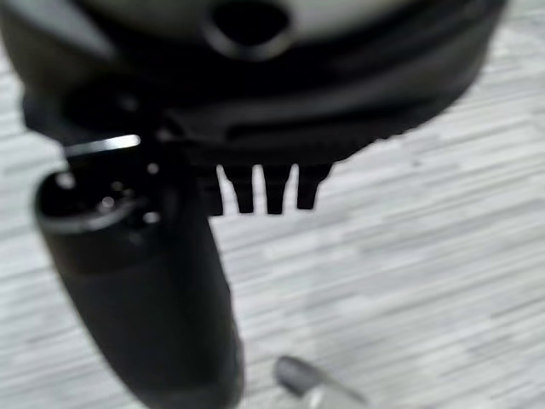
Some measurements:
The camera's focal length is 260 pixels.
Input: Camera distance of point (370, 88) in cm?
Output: 5.0
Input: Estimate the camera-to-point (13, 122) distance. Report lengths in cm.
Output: 87.1
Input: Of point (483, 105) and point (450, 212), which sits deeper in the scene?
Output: point (483, 105)
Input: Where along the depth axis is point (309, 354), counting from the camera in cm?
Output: 57.3
